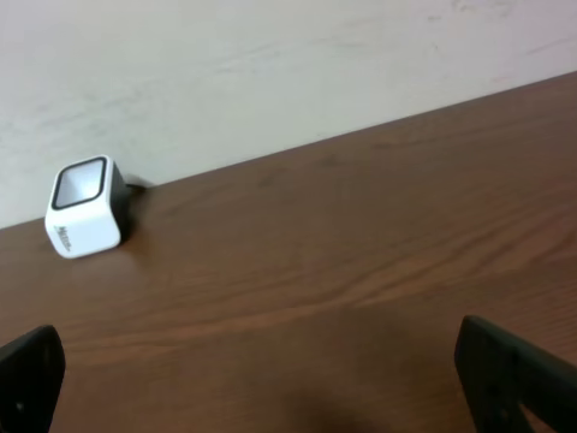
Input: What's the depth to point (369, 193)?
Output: It's roughly 45.2 centimeters from the lens.
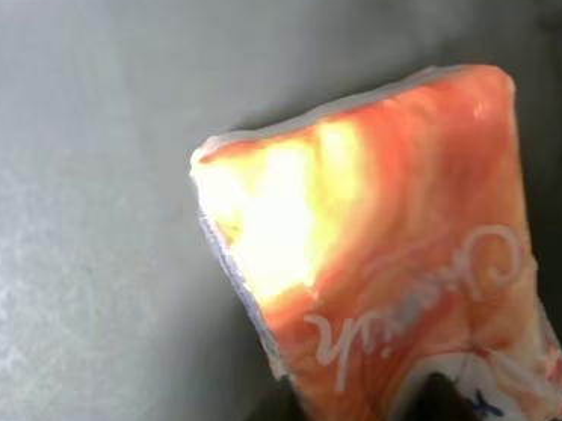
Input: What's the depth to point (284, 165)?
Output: It's roughly 7.0 centimeters from the lens.
